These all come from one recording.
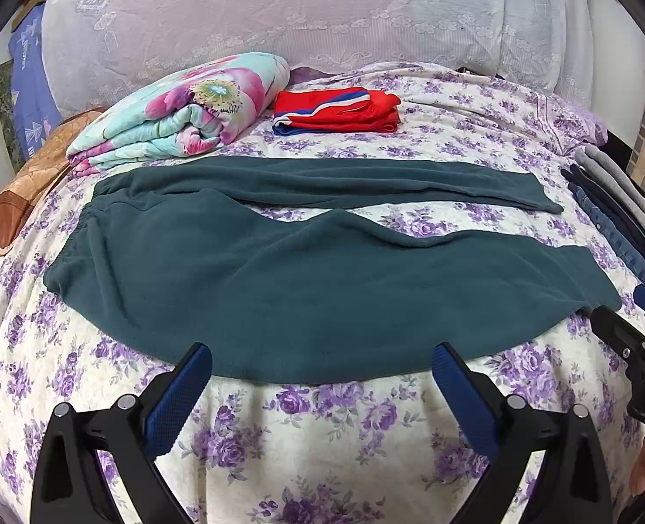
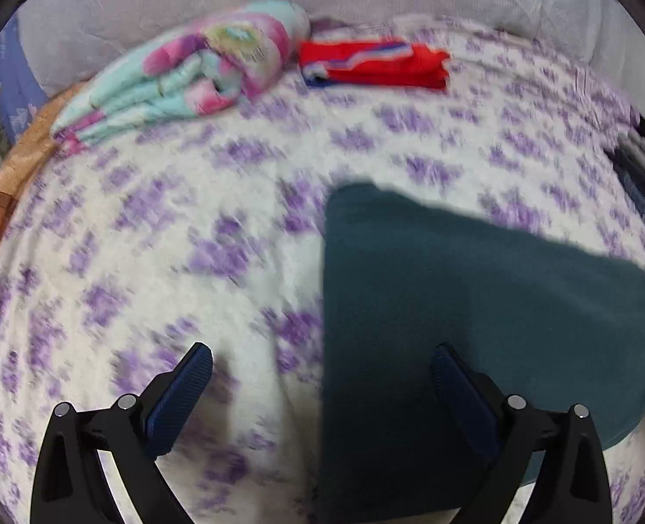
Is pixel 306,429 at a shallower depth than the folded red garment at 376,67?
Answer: Yep.
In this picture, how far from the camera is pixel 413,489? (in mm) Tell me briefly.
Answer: Approximately 76 mm.
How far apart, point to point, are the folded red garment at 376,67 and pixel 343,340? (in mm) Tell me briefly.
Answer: Somewhere around 407 mm.
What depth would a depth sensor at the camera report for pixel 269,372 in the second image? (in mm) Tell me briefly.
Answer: Around 119 mm.
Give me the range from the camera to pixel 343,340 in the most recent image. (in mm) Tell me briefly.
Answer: Maybe 118 mm.
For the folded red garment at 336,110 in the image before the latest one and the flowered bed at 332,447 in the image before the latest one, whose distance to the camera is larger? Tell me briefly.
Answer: The folded red garment is further.
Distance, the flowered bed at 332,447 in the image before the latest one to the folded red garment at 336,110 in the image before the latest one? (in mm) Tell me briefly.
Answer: approx 512 mm
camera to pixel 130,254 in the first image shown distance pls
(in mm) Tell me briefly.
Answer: It's 206 mm away.
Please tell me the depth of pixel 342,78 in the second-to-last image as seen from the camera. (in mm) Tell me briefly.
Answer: I'd say 599 mm.
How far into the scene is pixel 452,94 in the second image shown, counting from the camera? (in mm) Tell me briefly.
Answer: Close to 327 mm.
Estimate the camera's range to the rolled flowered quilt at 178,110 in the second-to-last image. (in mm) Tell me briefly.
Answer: Roughly 330 mm.
